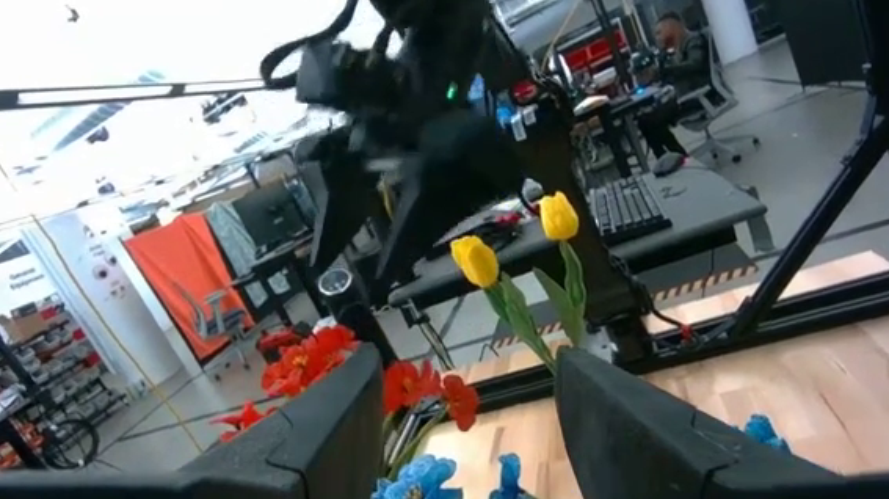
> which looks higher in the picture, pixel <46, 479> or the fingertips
the fingertips
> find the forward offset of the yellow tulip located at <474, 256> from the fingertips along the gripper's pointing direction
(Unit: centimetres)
41.2 centimetres
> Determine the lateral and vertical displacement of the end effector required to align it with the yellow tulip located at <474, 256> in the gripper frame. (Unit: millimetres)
right: 40 millimetres, then down: 106 millimetres
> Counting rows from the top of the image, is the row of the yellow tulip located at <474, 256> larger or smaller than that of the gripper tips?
smaller
